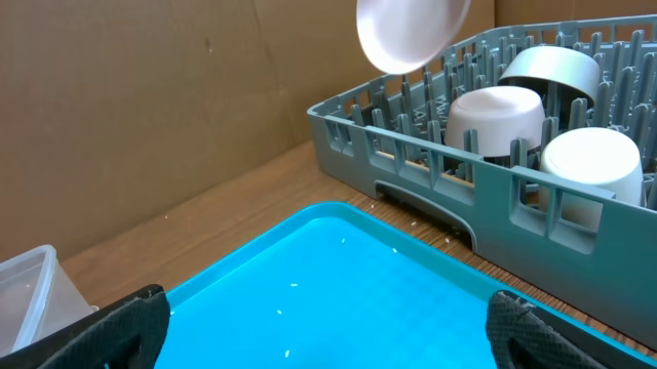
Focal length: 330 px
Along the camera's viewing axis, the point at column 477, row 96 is 40.8 cm out.
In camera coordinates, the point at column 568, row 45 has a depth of 58.0 cm.
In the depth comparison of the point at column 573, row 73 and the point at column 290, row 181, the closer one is the point at column 573, row 73.
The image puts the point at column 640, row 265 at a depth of 20.7 cm.
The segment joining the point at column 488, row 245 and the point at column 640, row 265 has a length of 11.5 cm.
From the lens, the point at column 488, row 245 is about 31.2 cm away.
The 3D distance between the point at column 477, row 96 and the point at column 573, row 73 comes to 10.7 cm.
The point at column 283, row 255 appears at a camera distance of 39.5 cm.
